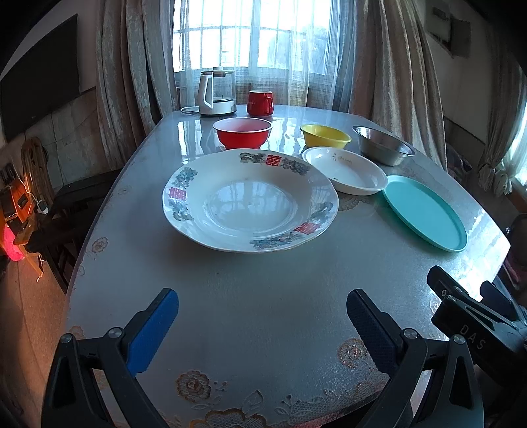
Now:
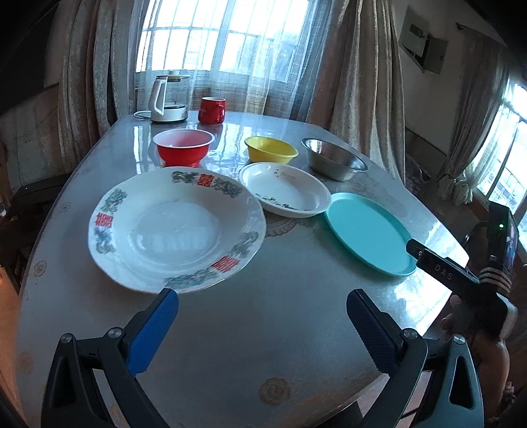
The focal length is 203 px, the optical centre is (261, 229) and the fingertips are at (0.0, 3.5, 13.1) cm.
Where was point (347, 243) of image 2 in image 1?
[407, 219]
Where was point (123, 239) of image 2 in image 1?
[199, 210]
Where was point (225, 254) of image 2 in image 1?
[305, 221]
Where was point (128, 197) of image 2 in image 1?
[198, 175]
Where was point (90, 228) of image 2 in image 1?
[164, 199]
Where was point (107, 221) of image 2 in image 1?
[181, 194]
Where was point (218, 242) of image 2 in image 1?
[294, 212]
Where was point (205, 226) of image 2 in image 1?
[279, 199]
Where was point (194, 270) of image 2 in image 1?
[278, 234]
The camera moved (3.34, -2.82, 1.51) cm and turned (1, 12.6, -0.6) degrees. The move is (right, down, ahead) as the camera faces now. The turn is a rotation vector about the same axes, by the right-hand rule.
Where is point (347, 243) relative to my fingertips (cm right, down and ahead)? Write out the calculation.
Match in image 1: (407, 219)
Lens distortion: too large to triangulate
Depth by eye: about 27.7 cm
Right of the camera: about 12.6 cm
Down from the camera: about 2.0 cm
Offset = (right, down, depth) - fingertips = (12.6, 2.0, 27.7) - (0.0, 3.5, 13.1) = (12.6, -1.5, 14.6) cm
Between the fingers? no
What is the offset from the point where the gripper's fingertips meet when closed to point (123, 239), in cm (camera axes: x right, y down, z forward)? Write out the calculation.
Match in image 1: (199, 210)
Lens distortion: too large to triangulate
Depth by eye: about 18.0 cm
Right of the camera: about -14.8 cm
Down from the camera: about 1.0 cm
Offset = (right, down, depth) - fingertips = (-14.8, 1.0, 18.0) - (0.0, 3.5, 13.1) = (-14.8, -2.5, 4.9) cm
Between the fingers? no
